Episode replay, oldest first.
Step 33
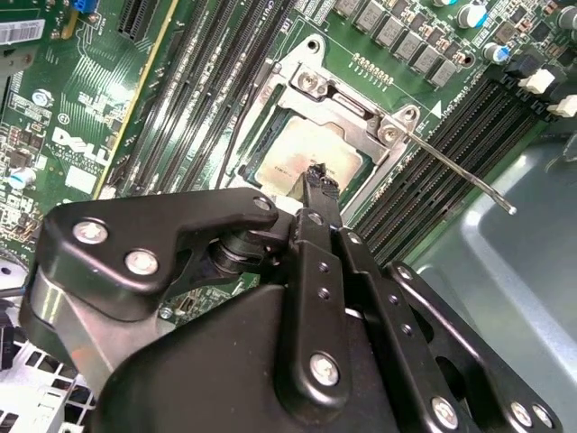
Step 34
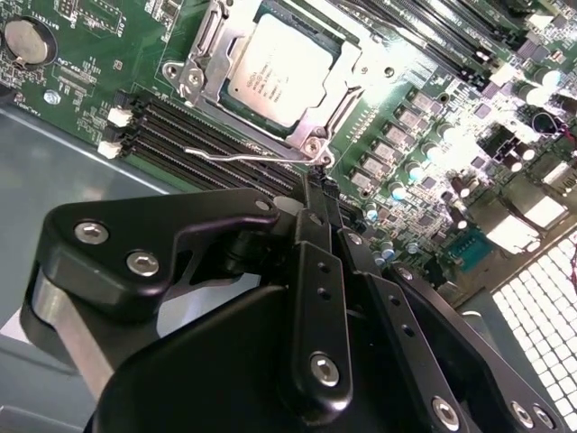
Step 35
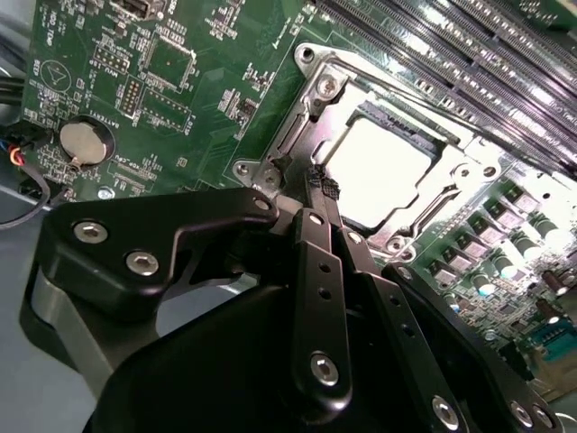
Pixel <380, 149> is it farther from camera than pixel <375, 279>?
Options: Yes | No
Yes
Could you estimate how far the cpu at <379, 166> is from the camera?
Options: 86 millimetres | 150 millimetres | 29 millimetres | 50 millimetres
150 millimetres
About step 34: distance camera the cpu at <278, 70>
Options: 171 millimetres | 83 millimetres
171 millimetres
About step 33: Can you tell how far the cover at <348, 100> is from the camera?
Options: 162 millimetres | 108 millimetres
162 millimetres
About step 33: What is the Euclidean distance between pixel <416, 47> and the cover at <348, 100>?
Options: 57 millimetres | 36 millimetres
36 millimetres
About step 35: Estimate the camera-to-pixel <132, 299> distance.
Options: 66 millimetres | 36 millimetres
66 millimetres
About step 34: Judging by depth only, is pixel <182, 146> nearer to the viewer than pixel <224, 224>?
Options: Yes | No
No
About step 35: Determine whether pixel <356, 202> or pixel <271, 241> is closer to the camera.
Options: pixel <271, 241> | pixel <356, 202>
pixel <271, 241>
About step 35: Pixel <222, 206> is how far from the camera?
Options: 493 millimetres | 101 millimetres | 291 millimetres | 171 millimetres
101 millimetres
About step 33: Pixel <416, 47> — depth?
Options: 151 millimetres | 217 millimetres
151 millimetres
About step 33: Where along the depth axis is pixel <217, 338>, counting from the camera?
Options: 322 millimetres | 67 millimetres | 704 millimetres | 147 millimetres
67 millimetres
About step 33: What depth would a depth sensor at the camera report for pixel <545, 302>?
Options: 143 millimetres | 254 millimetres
143 millimetres
